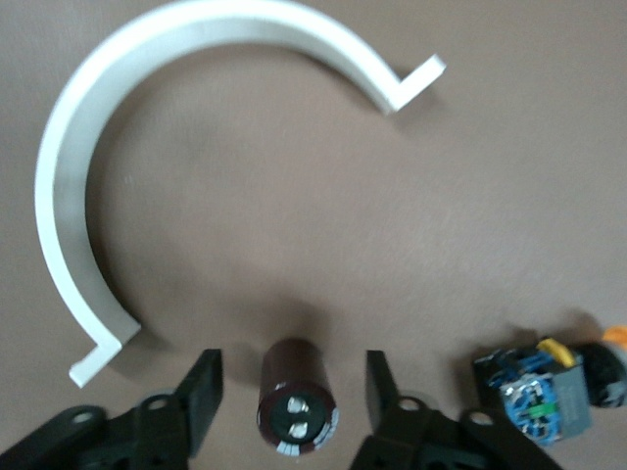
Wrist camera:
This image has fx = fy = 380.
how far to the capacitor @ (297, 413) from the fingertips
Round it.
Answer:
The capacitor @ (297, 413) is 3 centimeters away.
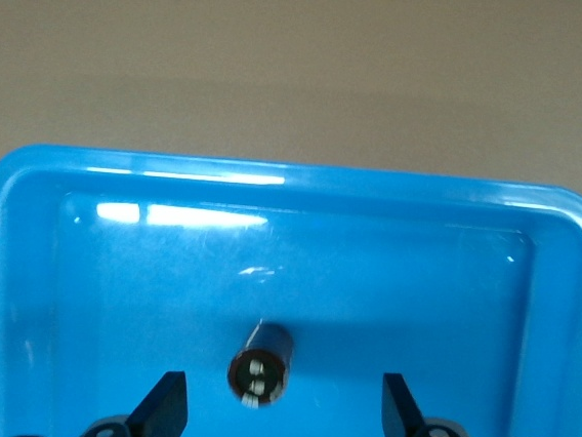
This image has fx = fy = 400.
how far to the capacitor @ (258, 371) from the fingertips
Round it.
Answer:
The capacitor @ (258, 371) is 3 centimeters away.
